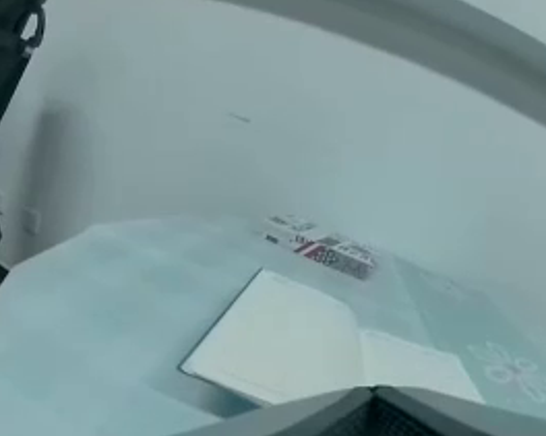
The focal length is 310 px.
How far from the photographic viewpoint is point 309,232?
69.5 centimetres

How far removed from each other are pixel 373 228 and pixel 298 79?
0.500 m

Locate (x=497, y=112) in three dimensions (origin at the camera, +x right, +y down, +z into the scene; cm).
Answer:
(65.9, -34.1, 76.6)

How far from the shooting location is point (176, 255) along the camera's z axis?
1.541ft

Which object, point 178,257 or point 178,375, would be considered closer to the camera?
point 178,375

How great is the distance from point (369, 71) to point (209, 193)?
1.997 ft

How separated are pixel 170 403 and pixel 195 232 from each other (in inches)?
15.81

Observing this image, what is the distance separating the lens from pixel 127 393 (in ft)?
0.686

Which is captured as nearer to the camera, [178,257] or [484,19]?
[178,257]

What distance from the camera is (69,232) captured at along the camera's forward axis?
1163 millimetres

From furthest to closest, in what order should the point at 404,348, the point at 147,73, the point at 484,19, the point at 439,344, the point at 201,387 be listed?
the point at 147,73 > the point at 484,19 > the point at 439,344 > the point at 404,348 > the point at 201,387

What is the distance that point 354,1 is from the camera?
834 millimetres

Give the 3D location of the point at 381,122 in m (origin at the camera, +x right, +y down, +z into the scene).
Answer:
(0.306, -0.285, 0.858)

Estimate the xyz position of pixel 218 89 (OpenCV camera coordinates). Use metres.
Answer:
(-0.178, -0.394, 0.962)

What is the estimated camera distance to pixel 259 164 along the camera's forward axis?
0.958 metres

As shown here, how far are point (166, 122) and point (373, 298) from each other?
0.850 meters

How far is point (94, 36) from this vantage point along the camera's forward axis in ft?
3.446

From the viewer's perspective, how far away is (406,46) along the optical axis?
815 mm

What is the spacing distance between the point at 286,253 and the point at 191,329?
33.8 centimetres

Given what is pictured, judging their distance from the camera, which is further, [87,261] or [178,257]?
[178,257]

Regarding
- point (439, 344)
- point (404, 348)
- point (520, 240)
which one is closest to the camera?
point (404, 348)

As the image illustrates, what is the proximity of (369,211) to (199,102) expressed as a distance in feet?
2.054

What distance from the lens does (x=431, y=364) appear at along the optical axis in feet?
1.030
